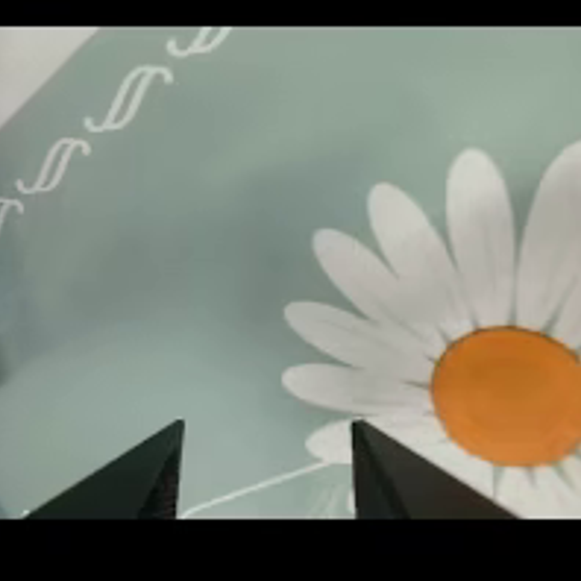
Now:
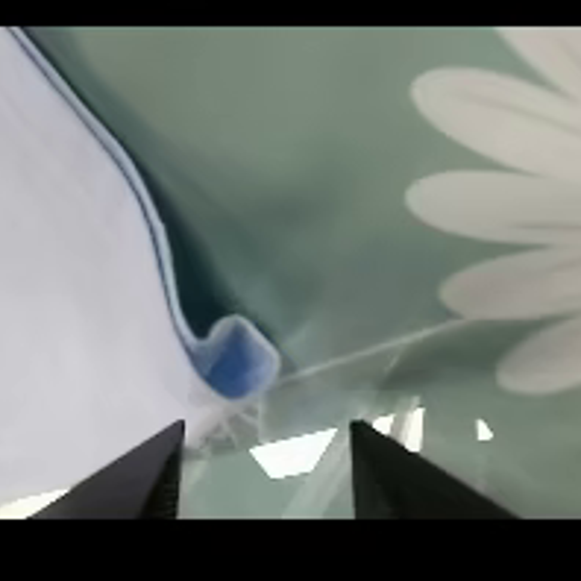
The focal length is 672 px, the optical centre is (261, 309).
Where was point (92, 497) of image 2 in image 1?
on the gripper
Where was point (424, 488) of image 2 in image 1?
on the gripper
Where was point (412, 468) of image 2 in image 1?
on the gripper
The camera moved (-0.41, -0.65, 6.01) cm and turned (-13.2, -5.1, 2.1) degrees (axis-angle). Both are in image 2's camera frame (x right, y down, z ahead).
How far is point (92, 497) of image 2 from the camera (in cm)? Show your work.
In image 1: it moves with the camera, so can't triangulate
Depth by eye ≈ 13.9 cm
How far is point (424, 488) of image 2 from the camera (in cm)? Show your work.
In image 1: it moves with the camera, so can't triangulate
Depth by eye ≈ 14.6 cm
